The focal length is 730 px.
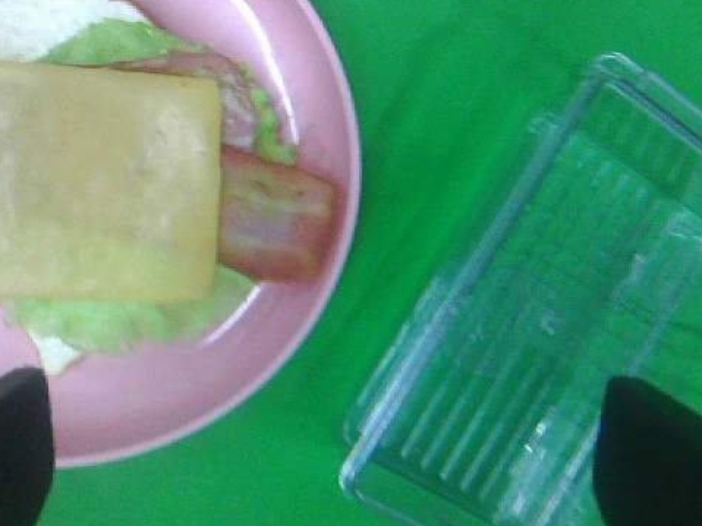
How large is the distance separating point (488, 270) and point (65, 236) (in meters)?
0.175

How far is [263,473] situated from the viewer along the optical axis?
0.308m

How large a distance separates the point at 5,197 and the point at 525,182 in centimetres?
20.6

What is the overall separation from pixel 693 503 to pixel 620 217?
10.08 inches

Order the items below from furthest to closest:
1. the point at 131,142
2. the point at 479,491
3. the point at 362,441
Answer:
the point at 479,491 → the point at 362,441 → the point at 131,142

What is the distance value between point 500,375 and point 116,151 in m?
0.190

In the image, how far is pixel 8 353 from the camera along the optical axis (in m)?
0.266

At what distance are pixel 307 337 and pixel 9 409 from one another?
0.205 meters

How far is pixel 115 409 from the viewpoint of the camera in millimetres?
275

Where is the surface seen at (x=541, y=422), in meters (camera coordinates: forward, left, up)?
(0.340, -0.086, -0.072)

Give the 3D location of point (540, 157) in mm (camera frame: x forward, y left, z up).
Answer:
(305, -78, 44)

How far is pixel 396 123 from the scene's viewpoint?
0.303 metres

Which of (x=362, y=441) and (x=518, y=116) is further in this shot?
(x=518, y=116)

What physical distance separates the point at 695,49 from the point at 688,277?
0.105 meters

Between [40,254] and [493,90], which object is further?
[493,90]

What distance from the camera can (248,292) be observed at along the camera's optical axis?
0.902 feet

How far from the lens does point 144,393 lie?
0.280m

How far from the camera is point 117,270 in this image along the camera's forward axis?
255 mm

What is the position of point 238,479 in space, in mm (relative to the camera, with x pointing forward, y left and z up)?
(306, 47, -89)

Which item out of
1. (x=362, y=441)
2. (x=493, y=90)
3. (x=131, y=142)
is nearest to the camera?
(x=131, y=142)

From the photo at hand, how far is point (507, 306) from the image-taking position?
328mm

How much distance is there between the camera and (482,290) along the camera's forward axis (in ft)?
1.062

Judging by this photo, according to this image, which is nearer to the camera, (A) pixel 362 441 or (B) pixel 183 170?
(B) pixel 183 170
